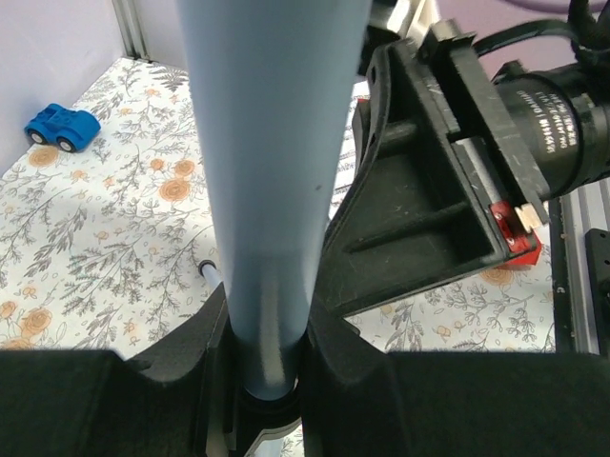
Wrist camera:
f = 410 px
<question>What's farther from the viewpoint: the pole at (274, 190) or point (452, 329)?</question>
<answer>point (452, 329)</answer>
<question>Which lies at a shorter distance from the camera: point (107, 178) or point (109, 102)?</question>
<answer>point (107, 178)</answer>
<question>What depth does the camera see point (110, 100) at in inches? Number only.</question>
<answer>24.7</answer>
